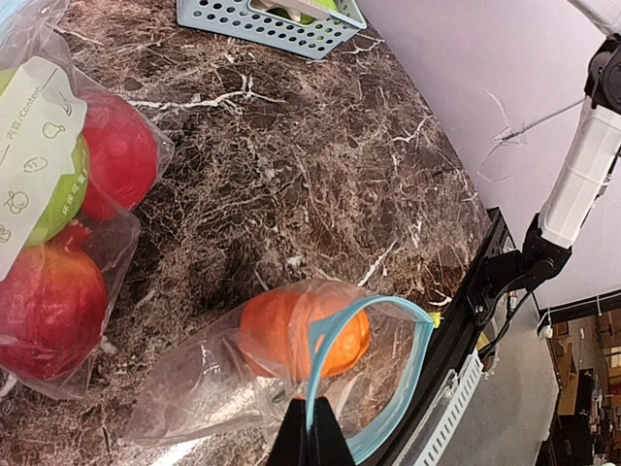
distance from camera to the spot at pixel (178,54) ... 27 cm
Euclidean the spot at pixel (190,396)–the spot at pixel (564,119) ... 70 cm
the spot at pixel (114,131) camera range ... 14 cm
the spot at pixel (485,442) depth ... 37 cm
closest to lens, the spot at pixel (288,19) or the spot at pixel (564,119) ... the spot at pixel (288,19)
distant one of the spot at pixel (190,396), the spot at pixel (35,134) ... the spot at pixel (190,396)
